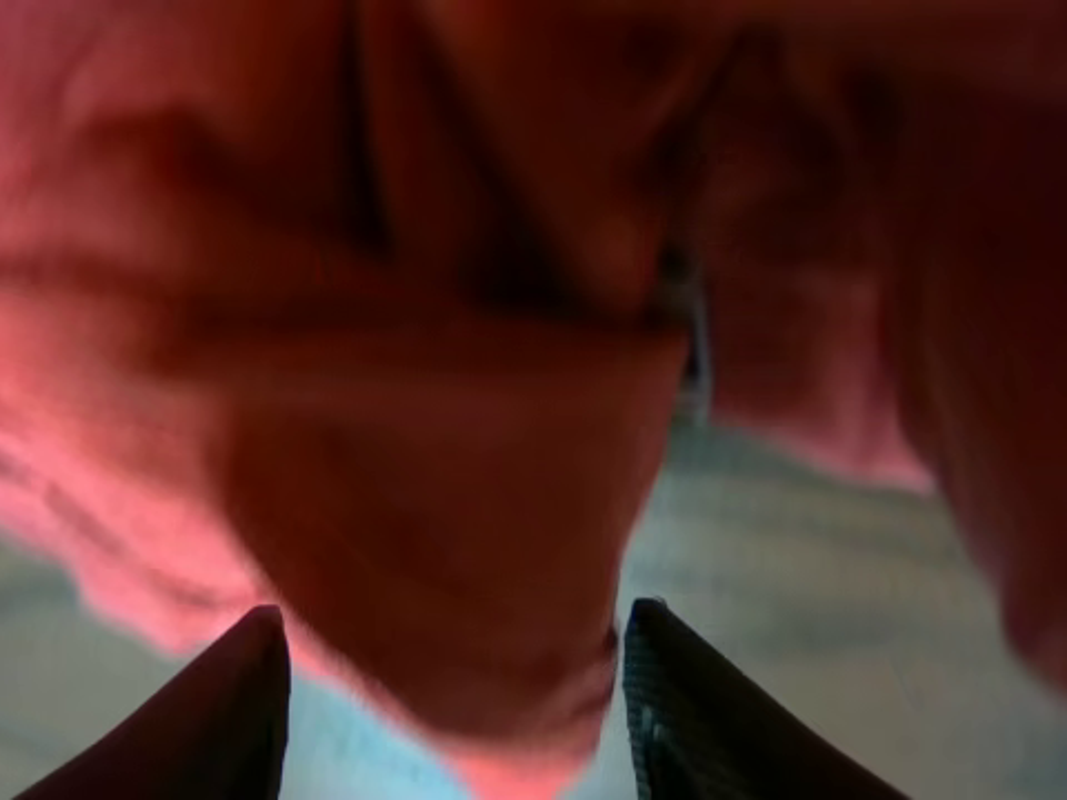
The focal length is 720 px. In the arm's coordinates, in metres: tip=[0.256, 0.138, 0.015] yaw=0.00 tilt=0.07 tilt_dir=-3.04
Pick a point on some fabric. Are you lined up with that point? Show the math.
Fabric: pixel (203, 258)
Spot straight below the gripper: (465, 522)
Gap right in the picture ≈ -0.039 m
Gap up in the picture ≈ 0.045 m
Picture right, in the arm's axes = (cos(yaw), sin(yaw)) = (cos(0.00), sin(0.00)) = (1.000, 0.000)
Picture up, in the arm's axes = (-sin(yaw), cos(yaw)) = (0.000, 1.000)
Move = gap right × picture right + gap up × picture up = -0.039 × (1.000, 0.000) + 0.045 × (0.000, 1.000) = (-0.039, 0.045) m
New position = tip + move = (0.256, 0.138) + (-0.039, 0.045) = (0.217, 0.183) m
Distance to move = √((-0.039)² + 0.045²) = 0.060 m
Lined up (within 0.02 m)? 0.060 ≥ 0.02, so no
